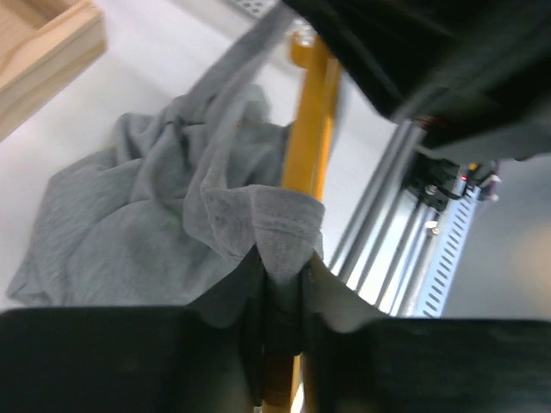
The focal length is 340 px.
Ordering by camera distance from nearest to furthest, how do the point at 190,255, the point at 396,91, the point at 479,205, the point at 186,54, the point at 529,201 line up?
the point at 396,91 < the point at 190,255 < the point at 186,54 < the point at 479,205 < the point at 529,201

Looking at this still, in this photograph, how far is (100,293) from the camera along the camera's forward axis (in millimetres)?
217

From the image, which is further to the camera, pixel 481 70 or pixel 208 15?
pixel 208 15

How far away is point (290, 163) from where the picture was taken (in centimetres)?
12.3

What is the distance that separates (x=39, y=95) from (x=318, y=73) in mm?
254

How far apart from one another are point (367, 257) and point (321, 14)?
0.30 metres

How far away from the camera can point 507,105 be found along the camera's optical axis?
7.5 cm

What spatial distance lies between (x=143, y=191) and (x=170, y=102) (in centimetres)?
11.7

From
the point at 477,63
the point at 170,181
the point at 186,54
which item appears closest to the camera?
the point at 477,63

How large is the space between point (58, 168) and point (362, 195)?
309 mm

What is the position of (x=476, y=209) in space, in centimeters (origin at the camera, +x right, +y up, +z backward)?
(27.5, -0.3, -46.6)

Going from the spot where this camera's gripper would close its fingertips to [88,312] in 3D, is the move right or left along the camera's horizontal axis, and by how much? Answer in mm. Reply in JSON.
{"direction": "left", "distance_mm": 21}

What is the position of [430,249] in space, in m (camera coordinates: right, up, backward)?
(0.187, -0.053, -0.415)

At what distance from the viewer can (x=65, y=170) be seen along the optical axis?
251 mm

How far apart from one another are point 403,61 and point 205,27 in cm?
32.9

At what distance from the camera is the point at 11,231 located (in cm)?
25.6

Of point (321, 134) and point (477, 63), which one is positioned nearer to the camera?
point (477, 63)

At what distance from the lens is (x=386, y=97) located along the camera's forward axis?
121mm

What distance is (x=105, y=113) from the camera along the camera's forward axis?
30.4cm

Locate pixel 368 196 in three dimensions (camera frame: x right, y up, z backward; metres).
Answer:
(0.106, 0.013, -0.402)

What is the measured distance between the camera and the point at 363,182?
0.40 metres

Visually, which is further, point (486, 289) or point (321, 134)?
point (486, 289)

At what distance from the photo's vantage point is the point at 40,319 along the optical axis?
1.34 inches

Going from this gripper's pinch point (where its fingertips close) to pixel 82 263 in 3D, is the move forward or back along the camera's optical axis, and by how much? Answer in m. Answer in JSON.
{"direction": "forward", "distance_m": 0.069}

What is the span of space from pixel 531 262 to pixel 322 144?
517 mm

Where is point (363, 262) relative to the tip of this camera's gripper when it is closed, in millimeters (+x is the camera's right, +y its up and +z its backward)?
(93, -43, -226)

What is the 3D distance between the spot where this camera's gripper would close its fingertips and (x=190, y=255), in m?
0.11
